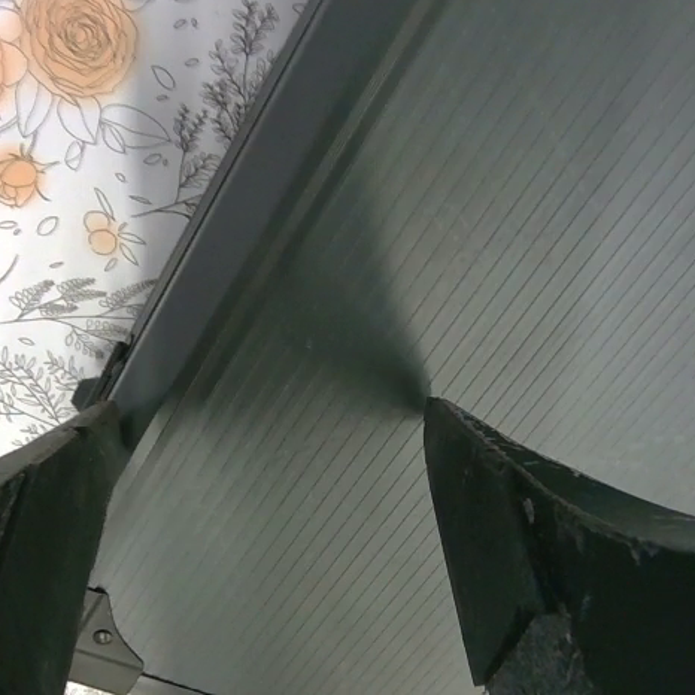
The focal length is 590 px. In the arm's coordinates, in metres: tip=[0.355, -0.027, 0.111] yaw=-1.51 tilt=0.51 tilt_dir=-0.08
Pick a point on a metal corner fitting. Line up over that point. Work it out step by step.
Metal corner fitting: pixel (105, 642)
Where the gripper would land: (269, 416)
Error right in the image ≈ -0.050 m
Error up in the image ≈ -0.073 m
Image right, in the arm's axes = (cos(yaw), sin(yaw)) = (cos(-1.51), sin(-1.51)) = (0.061, -0.998)
Image up, in the arm's axes = (-sin(yaw), cos(yaw)) = (0.998, 0.061)
Move = error right × image right + error up × image up = -0.050 × (0.061, -0.998) + (-0.073) × (0.998, 0.061) = (-0.076, 0.045) m
Target = tip + move = (0.355, -0.027) + (-0.076, 0.045) = (0.279, 0.018) m
Distance to move = √((-0.076)² + 0.045²) = 0.088 m
Lined up before moving (within 0.02 m)? 0.088 ≥ 0.02, so no
